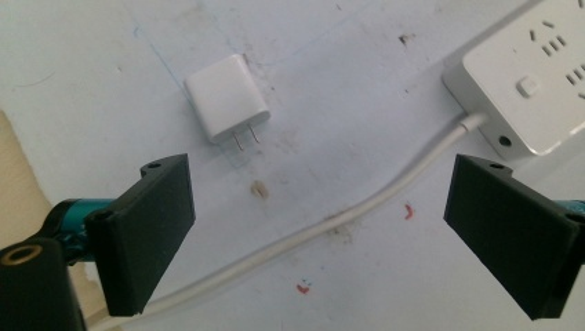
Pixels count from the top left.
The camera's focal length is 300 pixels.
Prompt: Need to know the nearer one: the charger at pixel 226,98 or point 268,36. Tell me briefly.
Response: Should be the charger at pixel 226,98.

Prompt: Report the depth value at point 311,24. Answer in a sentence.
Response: That's 242 millimetres.

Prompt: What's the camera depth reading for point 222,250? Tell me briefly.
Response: Approximately 223 millimetres.

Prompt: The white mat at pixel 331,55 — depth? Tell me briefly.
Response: About 239 millimetres.

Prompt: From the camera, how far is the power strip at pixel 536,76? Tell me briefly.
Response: Looks like 204 millimetres.

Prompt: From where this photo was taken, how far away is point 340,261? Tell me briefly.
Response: 220 millimetres from the camera.

